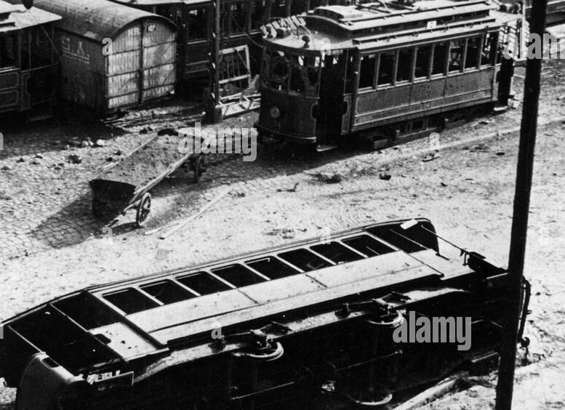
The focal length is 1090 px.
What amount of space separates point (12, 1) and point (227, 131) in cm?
632

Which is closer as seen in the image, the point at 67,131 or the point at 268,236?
the point at 268,236

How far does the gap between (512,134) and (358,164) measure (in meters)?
4.36

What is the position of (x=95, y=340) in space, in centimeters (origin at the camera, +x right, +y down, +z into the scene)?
(-216, 157, 1253)

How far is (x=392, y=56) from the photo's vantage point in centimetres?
2306

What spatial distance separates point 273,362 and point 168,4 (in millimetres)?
14397

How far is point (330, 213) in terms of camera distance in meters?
20.5

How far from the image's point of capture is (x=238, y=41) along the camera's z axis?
27.2 m

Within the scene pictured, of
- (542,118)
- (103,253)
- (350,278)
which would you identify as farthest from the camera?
(542,118)

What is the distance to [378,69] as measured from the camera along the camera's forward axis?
22.8m

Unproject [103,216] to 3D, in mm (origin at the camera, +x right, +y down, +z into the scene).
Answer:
(-3201, 217, 19340)

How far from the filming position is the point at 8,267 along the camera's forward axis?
17486 millimetres

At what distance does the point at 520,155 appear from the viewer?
37.2 feet

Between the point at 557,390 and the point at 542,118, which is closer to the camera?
the point at 557,390

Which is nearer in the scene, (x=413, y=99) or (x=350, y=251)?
(x=350, y=251)

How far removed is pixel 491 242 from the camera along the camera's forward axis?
63.6 ft

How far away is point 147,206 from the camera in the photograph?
19413 millimetres

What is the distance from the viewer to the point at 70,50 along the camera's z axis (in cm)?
2397

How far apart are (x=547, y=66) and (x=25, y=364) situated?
20.7m

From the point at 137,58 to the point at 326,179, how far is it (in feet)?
17.6

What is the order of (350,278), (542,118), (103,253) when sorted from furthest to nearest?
(542,118) > (103,253) > (350,278)

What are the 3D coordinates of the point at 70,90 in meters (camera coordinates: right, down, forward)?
(-4.78, -2.58, 24.24)

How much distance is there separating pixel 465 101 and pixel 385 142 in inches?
99.8
